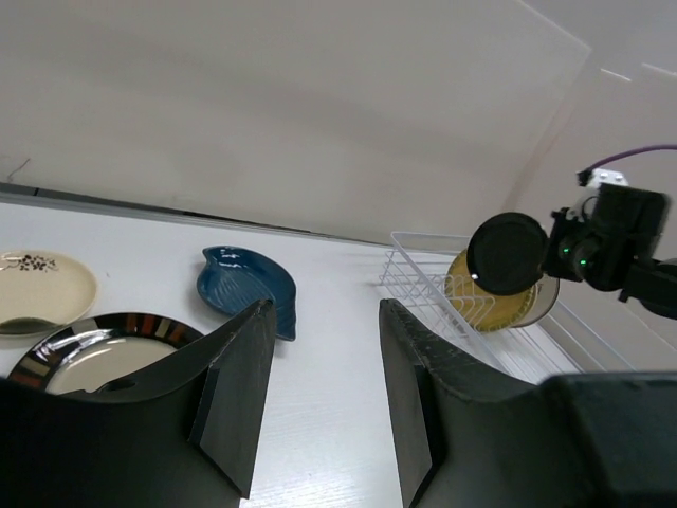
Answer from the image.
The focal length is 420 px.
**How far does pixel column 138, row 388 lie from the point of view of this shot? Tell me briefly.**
Seen from the camera, pixel column 138, row 388 lies at a depth of 6.9 centimeters.

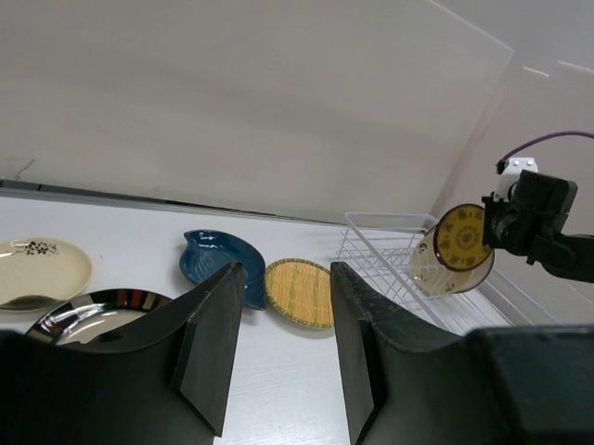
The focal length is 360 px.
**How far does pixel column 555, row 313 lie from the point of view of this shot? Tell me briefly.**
Seen from the camera, pixel column 555, row 313 lies at a depth of 83.0 centimeters.

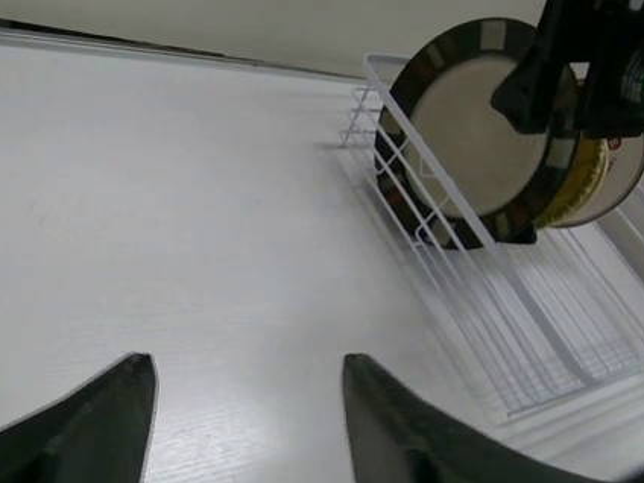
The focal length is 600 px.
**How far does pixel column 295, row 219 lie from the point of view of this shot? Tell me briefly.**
Seen from the camera, pixel column 295, row 219 lies at a depth of 61.7 centimeters.

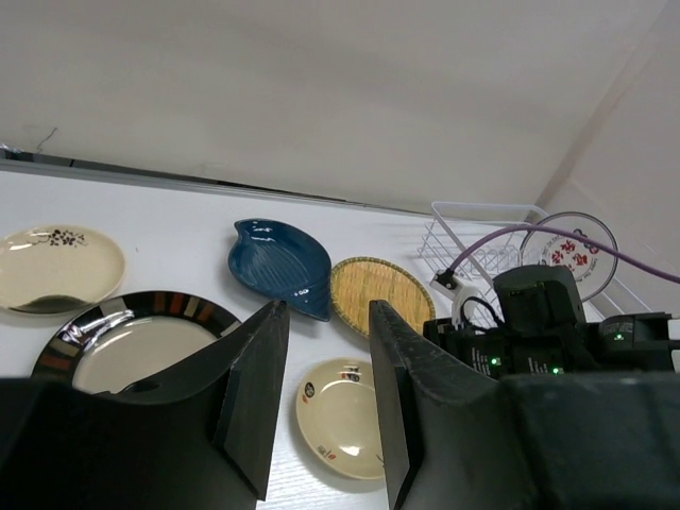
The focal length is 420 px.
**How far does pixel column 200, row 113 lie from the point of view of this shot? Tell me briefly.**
Seen from the camera, pixel column 200, row 113 lies at a depth of 67.3 centimeters.

